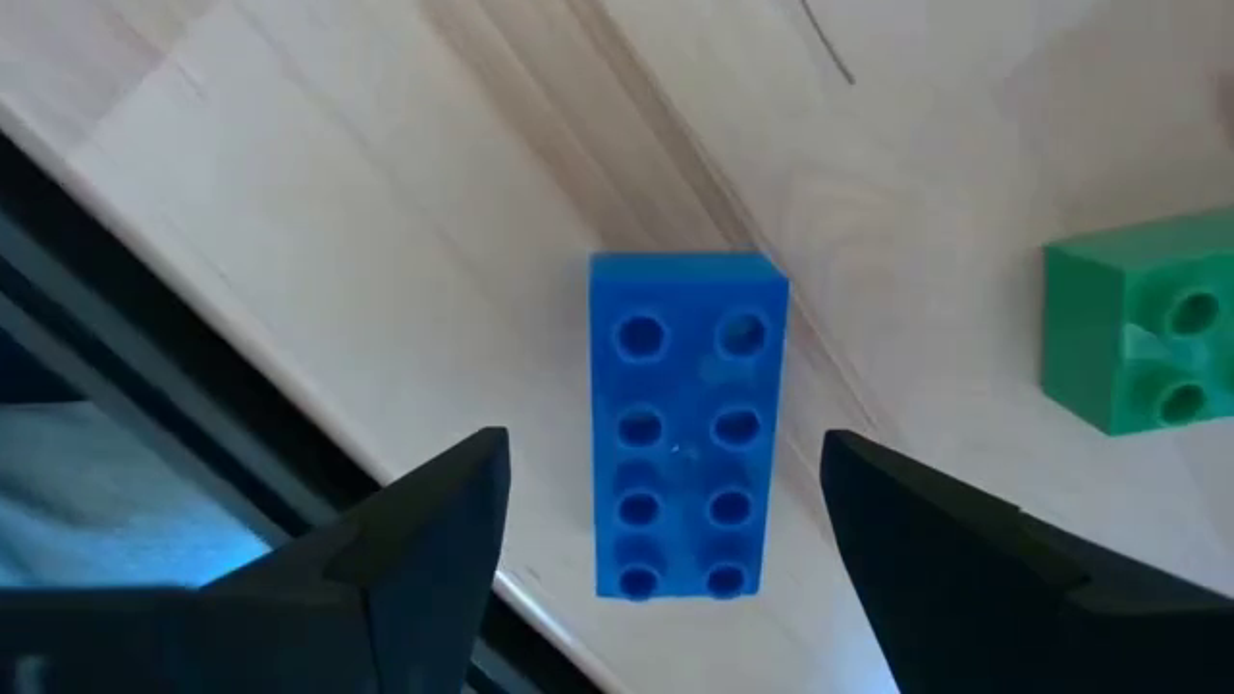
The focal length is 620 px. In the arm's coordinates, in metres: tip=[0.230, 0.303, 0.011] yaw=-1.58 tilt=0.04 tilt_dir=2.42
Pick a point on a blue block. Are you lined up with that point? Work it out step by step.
Blue block: pixel (683, 428)
Going straight down, the gripper lands at: (676, 448)
Offset right in the image ≈ 0.001 m
Offset up in the image ≈ 0.007 m
Image right, in the arm's axes = (cos(yaw), sin(yaw)) = (cos(-1.58), sin(-1.58)) = (-0.009, -1.000)
Image up, in the arm's axes = (-sin(yaw), cos(yaw)) = (1.000, -0.009)
Move = offset right * image right + offset up * image up = 0.001 * (-0.009, -1.000) + 0.007 * (1.000, -0.009) = (0.007, -0.001) m
Target = tip + move = (0.230, 0.303) + (0.007, -0.001) = (0.237, 0.302) m
Distance to move = sqrt(0.007^2 + (-0.001)^2) = 0.007 m
Lined up (within 0.02 m)? 0.007 < 0.02, so yes
